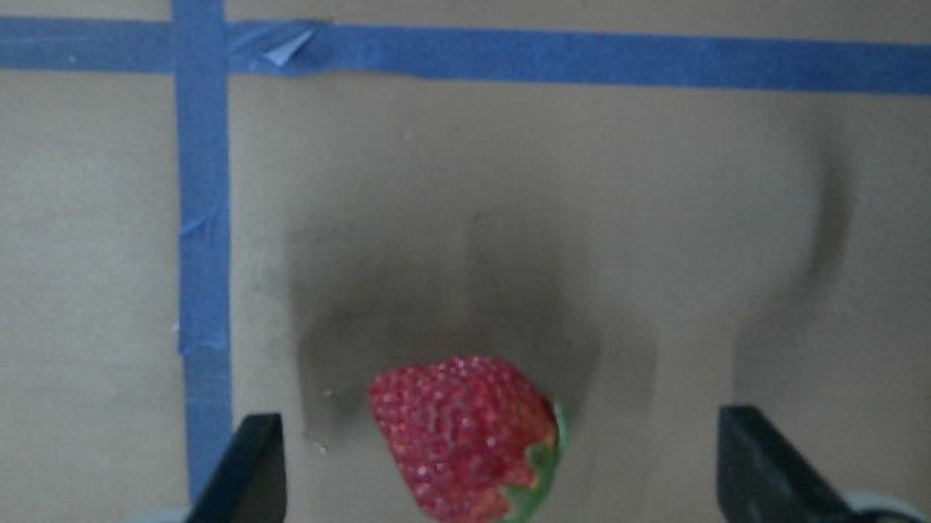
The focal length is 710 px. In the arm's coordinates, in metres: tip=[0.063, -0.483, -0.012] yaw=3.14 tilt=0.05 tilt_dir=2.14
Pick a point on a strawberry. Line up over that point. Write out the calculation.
Strawberry: pixel (476, 439)
Where the gripper would land: (496, 426)
Gap right in the picture ≈ -0.006 m
Gap up in the picture ≈ 0.013 m
Picture right, in the arm's axes = (cos(yaw), sin(yaw)) = (cos(3.14), sin(3.14)) = (-1.000, 0.002)
Picture up, in the arm's axes = (-sin(yaw), cos(yaw)) = (-0.002, -1.000)
Move = gap right × picture right + gap up × picture up = -0.006 × (-1.000, 0.002) + 0.013 × (-0.002, -1.000) = (0.006, -0.013) m
Target = tip + move = (0.063, -0.483) + (0.006, -0.013) = (0.069, -0.496) m
Length of the move = √(0.006² + (-0.013)²) = 0.014 m
Lined up to begin with (within 0.02 m)? 0.014 < 0.02, so yes
